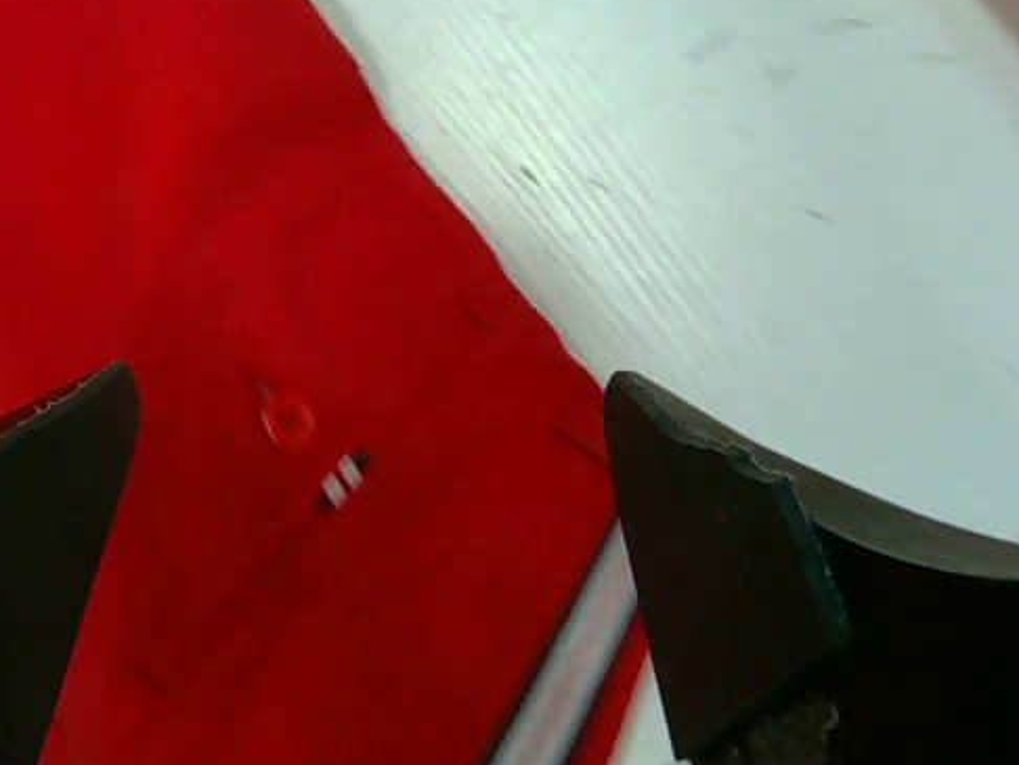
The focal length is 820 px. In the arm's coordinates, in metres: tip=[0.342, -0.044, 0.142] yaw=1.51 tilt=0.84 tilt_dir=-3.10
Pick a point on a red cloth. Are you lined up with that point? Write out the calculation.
Red cloth: at (55, 135)
Going straight down, the gripper lands at: (420, 337)
Offset right in the picture ≈ -0.103 m
Offset up in the picture ≈ 0.058 m
Picture right, in the arm's axes = (cos(yaw), sin(yaw)) = (cos(1.51), sin(1.51)) = (0.061, 0.998)
Picture up, in the arm's axes = (-sin(yaw), cos(yaw)) = (-0.998, 0.061)
Move = offset right × picture right + offset up × picture up = -0.103 × (0.061, 0.998) + 0.058 × (-0.998, 0.061) = (-0.064, -0.099) m
New position = tip + move = (0.342, -0.044) + (-0.064, -0.099) = (0.278, -0.143) m
Length of the move = √((-0.064)² + (-0.099)²) = 0.118 m
Lined up (within 0.02 m)? 0.118 ≥ 0.02, so no
